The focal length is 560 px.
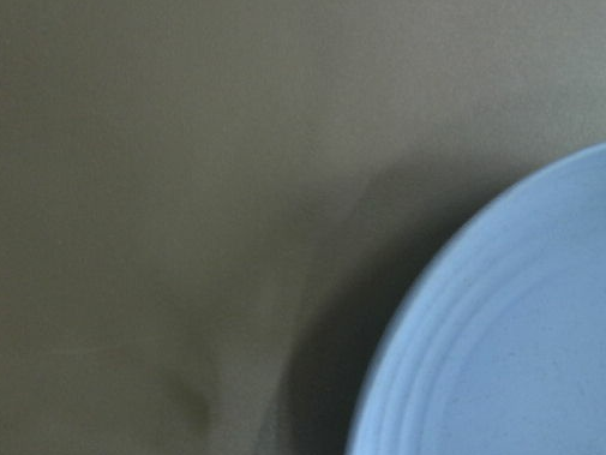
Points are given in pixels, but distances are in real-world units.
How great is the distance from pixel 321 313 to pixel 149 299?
5.3cm

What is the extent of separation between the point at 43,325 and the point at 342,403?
0.307ft

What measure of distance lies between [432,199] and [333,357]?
6.1 cm

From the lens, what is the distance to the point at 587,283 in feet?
0.655

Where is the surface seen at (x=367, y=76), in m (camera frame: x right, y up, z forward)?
(0.021, 0.048, 0.176)

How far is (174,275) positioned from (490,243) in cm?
10.0

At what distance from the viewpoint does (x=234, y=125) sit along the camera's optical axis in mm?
166

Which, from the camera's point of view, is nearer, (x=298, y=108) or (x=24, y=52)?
(x=24, y=52)

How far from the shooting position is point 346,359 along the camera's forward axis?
182 millimetres

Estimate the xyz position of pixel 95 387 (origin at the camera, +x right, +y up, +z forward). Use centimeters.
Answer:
(-5.9, -4.6, 16.2)

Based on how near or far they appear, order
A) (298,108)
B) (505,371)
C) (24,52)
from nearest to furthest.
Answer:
(24,52)
(298,108)
(505,371)

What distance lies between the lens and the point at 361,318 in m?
0.182

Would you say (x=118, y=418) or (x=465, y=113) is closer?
(x=118, y=418)

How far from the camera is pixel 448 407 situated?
0.187m

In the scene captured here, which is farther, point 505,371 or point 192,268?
point 505,371

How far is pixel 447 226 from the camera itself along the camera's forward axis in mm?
188

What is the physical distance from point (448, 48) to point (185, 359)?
13.0cm

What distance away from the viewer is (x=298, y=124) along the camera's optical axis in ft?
0.563

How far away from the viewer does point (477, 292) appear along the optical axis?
18.3cm

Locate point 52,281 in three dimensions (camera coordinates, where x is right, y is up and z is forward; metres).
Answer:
(-0.069, -0.015, 0.157)

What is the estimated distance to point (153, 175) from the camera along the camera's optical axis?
0.530ft

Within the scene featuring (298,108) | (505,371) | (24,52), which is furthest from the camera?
(505,371)

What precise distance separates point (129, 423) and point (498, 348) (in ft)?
0.401
